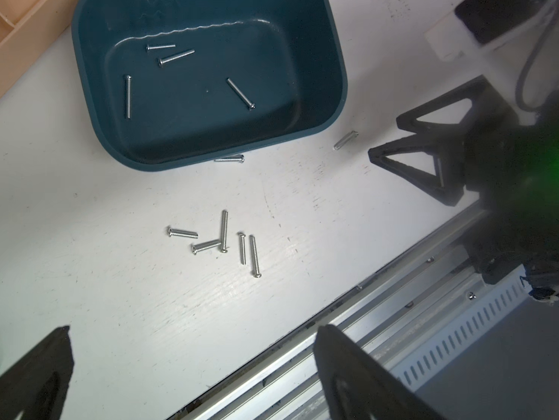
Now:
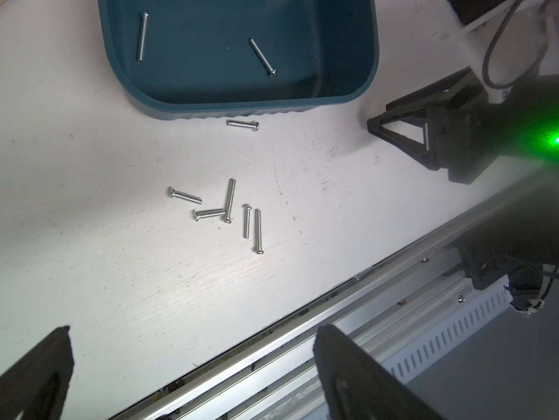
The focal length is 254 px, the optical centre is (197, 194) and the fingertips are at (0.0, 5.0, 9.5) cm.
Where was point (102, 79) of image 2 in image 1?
[96, 141]
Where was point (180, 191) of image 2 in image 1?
[177, 229]
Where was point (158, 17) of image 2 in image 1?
[140, 76]
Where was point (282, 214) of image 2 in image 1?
[277, 236]
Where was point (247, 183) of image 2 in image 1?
[239, 212]
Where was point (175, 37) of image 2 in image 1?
[157, 91]
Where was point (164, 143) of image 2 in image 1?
[158, 188]
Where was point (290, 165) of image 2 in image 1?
[278, 189]
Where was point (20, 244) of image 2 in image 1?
[43, 295]
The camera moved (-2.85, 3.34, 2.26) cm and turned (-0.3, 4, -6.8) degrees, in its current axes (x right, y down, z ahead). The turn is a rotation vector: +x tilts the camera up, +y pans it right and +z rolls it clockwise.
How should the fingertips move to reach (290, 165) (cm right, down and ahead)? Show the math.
Match in image 1: (278, 189)
Lens distortion: small
Without the rotation = (278, 189) rotated by (0.3, -4, 6.8) degrees = (259, 196)
Shift in x = 259 - 290 = -31 px
Pixels from centre = 259 - 197 = 62 px
Depth = (focal length · move right - pixels from centre · move ahead) / shift = (254 · (-2.85) - 62 · 2.26) / (-31) = (-723.9 - 140.12) / (-31) = -864.02 / (-31) = 27.9 cm
Right of the camera ≈ 10.2 cm
Down from the camera ≈ -3.0 cm
From the fingertips = (right, down, depth) - fingertips = (10.2, -3.0, 27.9) - (0.0, 5.0, 9.5) = (10.2, -8.0, 18.4) cm
Would closing now pinch that exact spot? no
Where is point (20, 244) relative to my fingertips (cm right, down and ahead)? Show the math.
Match in image 1: (43, 295)
Lens distortion: small, but non-square pixels can throw off triangulation
Depth by eye ≈ 22.2 cm
Right of the camera ≈ -15.5 cm
Down from the camera ≈ 4.2 cm
From the fingertips = (right, down, depth) - fingertips = (-15.5, 4.2, 22.2) - (0.0, 5.0, 9.5) = (-15.5, -0.8, 12.7) cm
Would closing now pinch that exact spot? no
